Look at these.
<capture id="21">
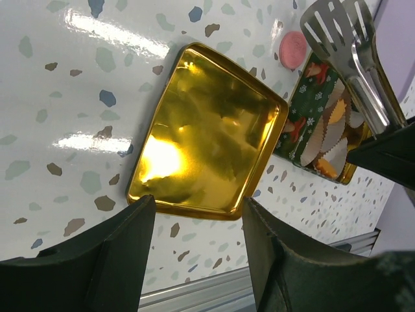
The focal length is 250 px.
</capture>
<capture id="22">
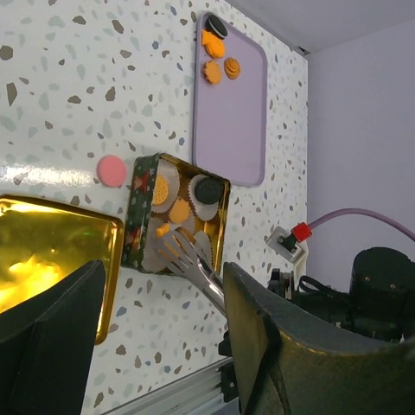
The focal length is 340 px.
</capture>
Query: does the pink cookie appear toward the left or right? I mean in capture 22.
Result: left
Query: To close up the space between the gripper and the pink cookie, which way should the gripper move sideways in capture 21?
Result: right
